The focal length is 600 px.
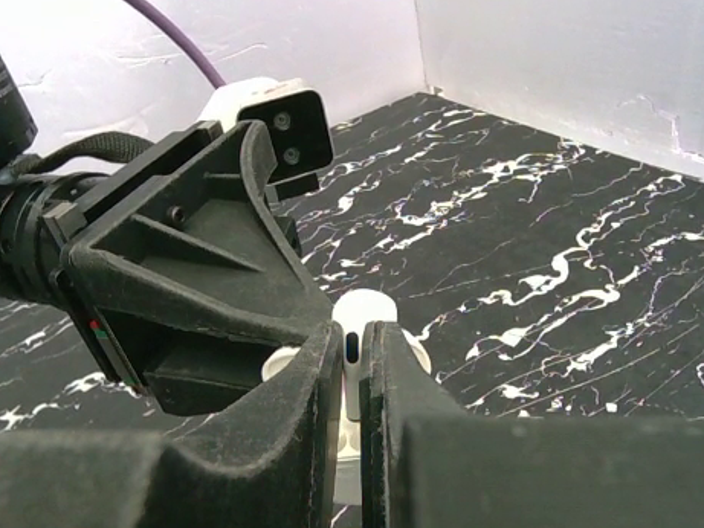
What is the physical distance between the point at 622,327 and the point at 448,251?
153 mm

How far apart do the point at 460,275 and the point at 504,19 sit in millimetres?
357

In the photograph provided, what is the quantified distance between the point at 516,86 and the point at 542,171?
0.169 m

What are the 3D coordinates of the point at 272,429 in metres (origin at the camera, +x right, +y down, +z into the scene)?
(-0.010, 0.022, 0.080)

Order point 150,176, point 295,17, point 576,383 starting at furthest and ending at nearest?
1. point 295,17
2. point 576,383
3. point 150,176

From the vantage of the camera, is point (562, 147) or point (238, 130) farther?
point (562, 147)

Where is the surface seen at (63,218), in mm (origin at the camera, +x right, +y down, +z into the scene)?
(-88, -14, 188)

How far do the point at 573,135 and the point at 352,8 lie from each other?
311 millimetres

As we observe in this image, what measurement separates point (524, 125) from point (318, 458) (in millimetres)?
630

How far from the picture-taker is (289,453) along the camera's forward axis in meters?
0.066

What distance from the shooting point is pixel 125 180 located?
0.706ft

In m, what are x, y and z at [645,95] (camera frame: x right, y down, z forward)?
(0.278, -0.160, 0.551)

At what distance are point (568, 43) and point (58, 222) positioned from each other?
55.7 cm

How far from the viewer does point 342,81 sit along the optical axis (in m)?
0.764

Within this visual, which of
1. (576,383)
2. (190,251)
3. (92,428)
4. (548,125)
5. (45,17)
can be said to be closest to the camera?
(190,251)

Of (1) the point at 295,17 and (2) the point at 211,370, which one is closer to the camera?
(2) the point at 211,370

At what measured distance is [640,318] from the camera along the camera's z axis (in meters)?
0.383

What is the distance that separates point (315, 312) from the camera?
0.565 feet

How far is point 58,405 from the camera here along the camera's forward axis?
421 mm

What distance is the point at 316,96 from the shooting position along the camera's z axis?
284mm

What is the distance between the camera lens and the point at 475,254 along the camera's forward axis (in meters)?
0.474

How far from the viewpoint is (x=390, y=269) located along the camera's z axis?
478mm

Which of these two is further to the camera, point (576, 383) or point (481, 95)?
point (481, 95)
